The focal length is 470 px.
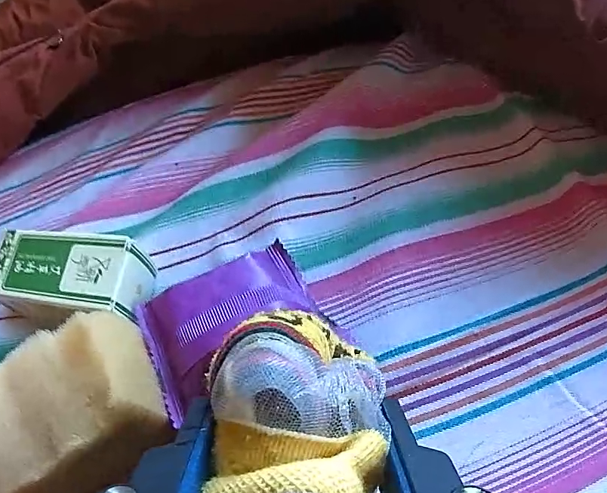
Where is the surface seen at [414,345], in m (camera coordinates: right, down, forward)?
(0.039, 0.034, 0.158)

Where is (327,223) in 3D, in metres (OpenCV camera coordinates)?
(0.010, -0.009, 0.193)

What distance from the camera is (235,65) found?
276 mm

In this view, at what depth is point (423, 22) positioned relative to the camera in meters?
0.232

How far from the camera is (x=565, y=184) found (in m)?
0.184

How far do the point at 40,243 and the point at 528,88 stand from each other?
242mm

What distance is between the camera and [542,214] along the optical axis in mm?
178

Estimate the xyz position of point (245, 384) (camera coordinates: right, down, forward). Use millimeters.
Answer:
(-12, 29, 96)

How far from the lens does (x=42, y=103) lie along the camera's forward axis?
0.837 feet

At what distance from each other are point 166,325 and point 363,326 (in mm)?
69

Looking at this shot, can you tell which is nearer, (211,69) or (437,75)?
(437,75)

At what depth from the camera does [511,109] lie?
0.705ft

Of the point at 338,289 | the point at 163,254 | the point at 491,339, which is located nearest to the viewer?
the point at 491,339

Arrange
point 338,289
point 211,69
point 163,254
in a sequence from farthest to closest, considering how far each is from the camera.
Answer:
point 211,69 > point 163,254 > point 338,289

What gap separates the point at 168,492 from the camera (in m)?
0.076

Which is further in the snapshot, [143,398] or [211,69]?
[211,69]

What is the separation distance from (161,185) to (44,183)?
0.296 ft

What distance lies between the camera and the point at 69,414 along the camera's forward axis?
0.371 ft

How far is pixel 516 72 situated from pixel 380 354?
6.26 inches

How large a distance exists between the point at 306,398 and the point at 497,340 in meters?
0.089

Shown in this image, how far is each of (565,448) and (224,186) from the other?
0.178m

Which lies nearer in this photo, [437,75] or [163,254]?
[163,254]

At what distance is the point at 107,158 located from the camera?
0.250m
